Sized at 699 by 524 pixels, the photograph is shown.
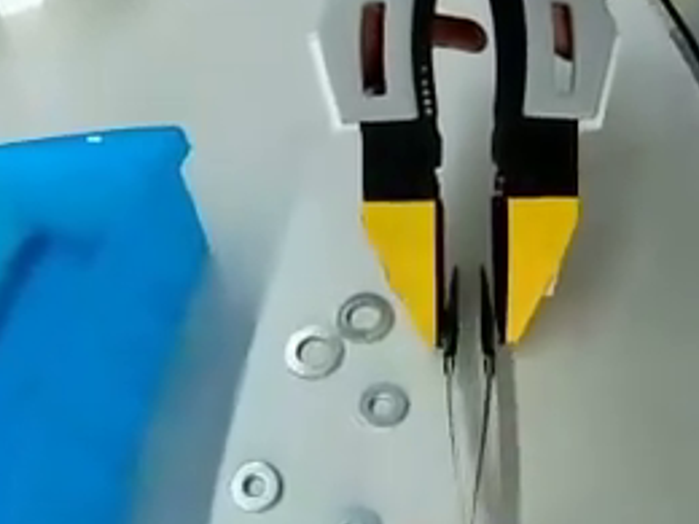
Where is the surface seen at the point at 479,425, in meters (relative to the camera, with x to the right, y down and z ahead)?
(0.037, 0.048, 0.159)

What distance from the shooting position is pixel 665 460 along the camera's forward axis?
13.9 cm

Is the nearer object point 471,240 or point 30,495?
point 30,495

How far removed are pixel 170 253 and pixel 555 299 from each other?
0.13m

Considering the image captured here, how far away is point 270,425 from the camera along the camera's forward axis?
0.17 meters

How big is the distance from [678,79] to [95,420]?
0.32 meters

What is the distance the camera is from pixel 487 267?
0.649 ft

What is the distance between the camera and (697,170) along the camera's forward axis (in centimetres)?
21.6

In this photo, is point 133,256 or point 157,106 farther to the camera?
point 157,106

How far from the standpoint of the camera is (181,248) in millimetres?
197

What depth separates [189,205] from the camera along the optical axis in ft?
0.66

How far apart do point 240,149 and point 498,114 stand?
0.15 meters

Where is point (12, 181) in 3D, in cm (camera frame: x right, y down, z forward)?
(-15.1, -3.5, 21.7)

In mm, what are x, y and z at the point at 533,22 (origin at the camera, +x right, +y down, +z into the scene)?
(47, -65, 137)

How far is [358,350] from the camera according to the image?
0.18m

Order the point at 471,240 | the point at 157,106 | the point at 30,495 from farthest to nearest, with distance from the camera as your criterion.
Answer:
1. the point at 157,106
2. the point at 471,240
3. the point at 30,495

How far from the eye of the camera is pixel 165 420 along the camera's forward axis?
17.6 centimetres

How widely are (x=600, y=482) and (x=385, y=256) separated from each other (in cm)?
8.9

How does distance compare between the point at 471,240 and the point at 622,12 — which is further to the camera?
the point at 622,12

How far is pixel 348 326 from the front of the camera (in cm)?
19.0

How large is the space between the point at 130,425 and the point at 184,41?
29.2 centimetres

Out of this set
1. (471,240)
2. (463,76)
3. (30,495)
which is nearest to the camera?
(30,495)

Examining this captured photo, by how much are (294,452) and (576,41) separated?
14.2 centimetres
